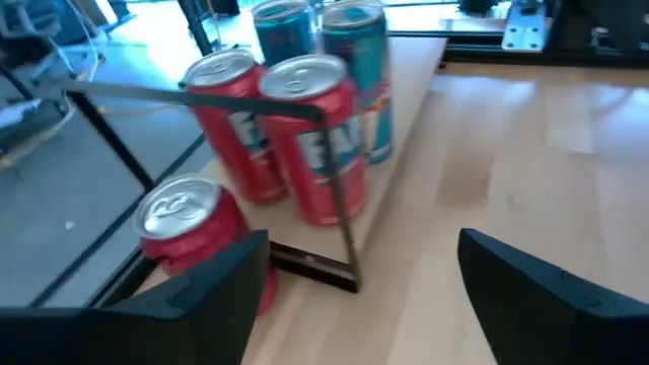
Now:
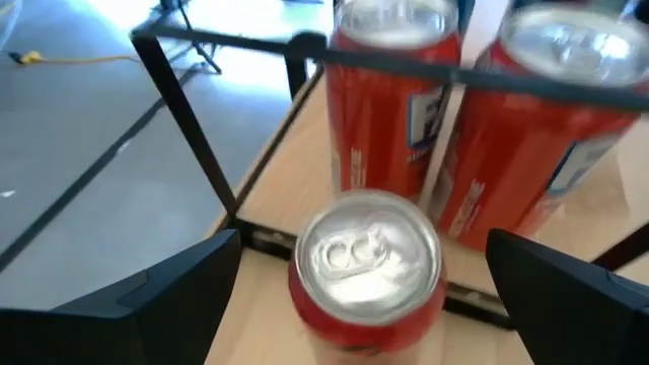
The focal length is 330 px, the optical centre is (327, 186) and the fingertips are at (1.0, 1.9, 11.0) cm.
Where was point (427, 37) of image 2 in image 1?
[230, 75]
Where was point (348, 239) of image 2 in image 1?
[169, 199]
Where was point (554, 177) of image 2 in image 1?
[307, 160]
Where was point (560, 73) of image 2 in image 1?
[279, 93]
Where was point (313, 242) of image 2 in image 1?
[152, 202]
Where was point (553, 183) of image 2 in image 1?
[309, 164]
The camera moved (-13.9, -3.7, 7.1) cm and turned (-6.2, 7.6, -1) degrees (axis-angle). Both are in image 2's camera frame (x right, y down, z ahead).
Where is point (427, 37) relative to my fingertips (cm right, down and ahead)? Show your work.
Same point in image 1: (230, 75)
Lens distortion: small
Without the rotation = (230, 75) rotated by (6.2, -7.6, 1) degrees = (177, 24)
Disparity in x = 177 - 427 = -250 px
Pixels from centre = 177 - 327 = -150 px
Depth = (focal length * move right - pixels from centre * move ahead) / disparity = (330 * (-13.9) - (-150) * 7.1) / (-250) = (-4587 - (-1065)) / (-250) = -3522 / (-250) = 14.1 cm
Right of the camera = (x - centre x) * depth / focal length = (427 - 327) * 14.1 / 330 = 4.3 cm
Down from the camera = (y - centre y) * depth / focal length = (37 - 186) * 14.1 / 330 = -6.4 cm
From the fingertips = (right, down, depth) - fingertips = (4.3, -6.4, 14.1) - (1.0, 1.9, 11.0) = (3.3, -8.3, 3.1) cm
Would closing now pinch that exact spot? no
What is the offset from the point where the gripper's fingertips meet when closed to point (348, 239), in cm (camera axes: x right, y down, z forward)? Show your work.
Same point in image 1: (169, 199)
Lens distortion: small
Without the rotation = (169, 199) rotated by (6.2, -7.6, 1) degrees = (111, 159)
Disparity in x = 111 - 348 = -237 px
Pixels from centre = 111 - 327 = -216 px
Depth = (focal length * move right - pixels from centre * move ahead) / disparity = (330 * (-13.9) - (-216) * 7.1) / (-237) = (-4587 - (-1533.6)) / (-237) = -3053.4 / (-237) = 12.9 cm
Right of the camera = (x - centre x) * depth / focal length = (348 - 327) * 12.9 / 330 = 0.8 cm
Down from the camera = (y - centre y) * depth / focal length = (239 - 186) * 12.9 / 330 = 2.1 cm
From the fingertips = (right, down, depth) - fingertips = (0.8, 2.1, 12.9) - (1.0, 1.9, 11.0) = (-0.2, 0.2, 1.9) cm
Would closing now pinch that exact spot? no
